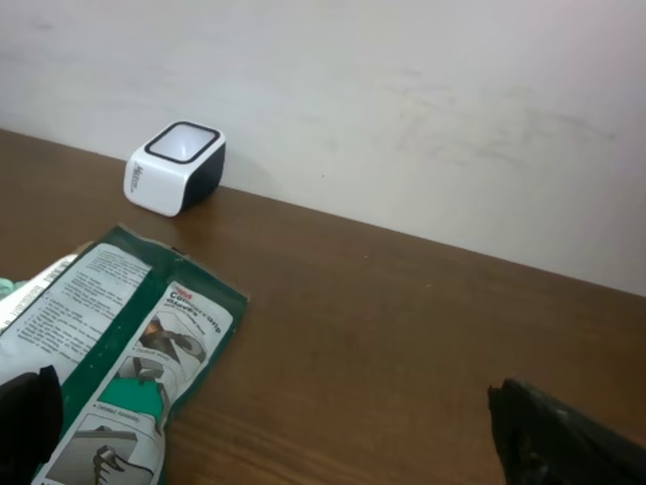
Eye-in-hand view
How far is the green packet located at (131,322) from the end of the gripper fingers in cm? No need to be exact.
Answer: 24
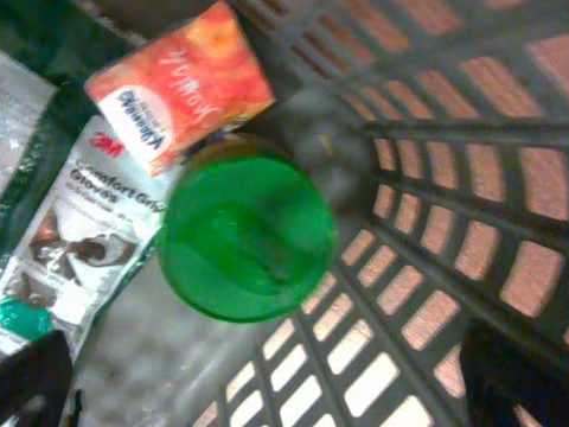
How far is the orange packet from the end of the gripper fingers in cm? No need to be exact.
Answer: 11
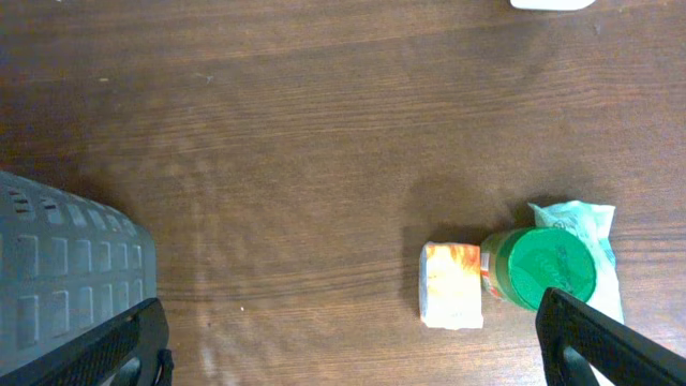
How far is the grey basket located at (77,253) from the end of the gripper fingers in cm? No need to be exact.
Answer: 24
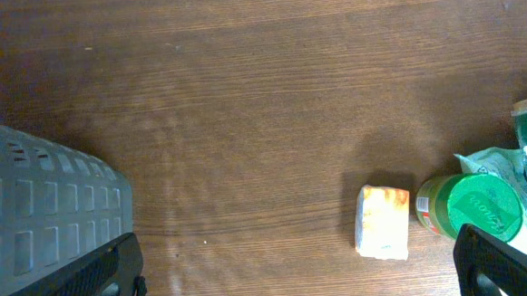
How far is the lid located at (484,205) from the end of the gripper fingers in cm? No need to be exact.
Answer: 24
